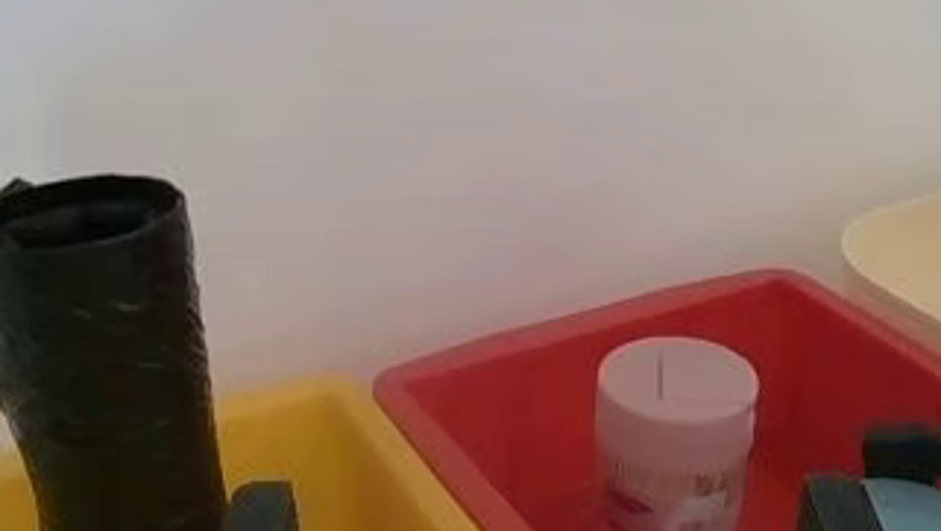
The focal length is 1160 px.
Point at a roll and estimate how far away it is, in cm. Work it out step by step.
Position in the image: (95, 376)
Endpoints: (24, 460), (211, 411)
Span in the image = √((211 - 24)² + (460 - 411)²) = 193 px
Physical span ≈ 4.4 cm
Depth = focal length · physical span / span in the image = 1160 · 4.4 / 193 = 26.4 cm
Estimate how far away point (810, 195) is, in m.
0.519
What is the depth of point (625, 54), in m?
0.433
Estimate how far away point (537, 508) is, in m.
0.437
